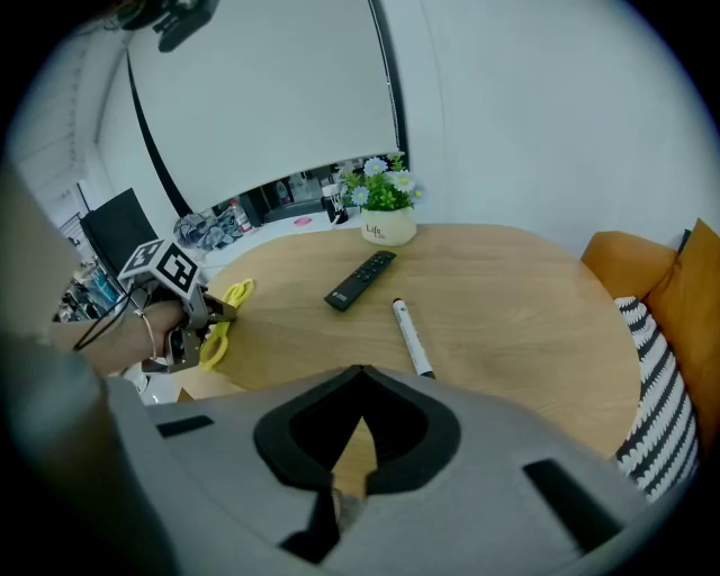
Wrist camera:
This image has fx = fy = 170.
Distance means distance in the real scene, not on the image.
* **straight-line distance the point at <412, 182> to the point at <503, 176>:** 16 inches.
* **measured depth of the point at <503, 176>:** 15 inches.
* **estimated depth of the point at <487, 239>:** 13 inches.
* **point-to-point distance the point at <473, 172>–the point at <491, 150>:** 4 inches.
* **depth to the point at <491, 150>:** 14 inches.
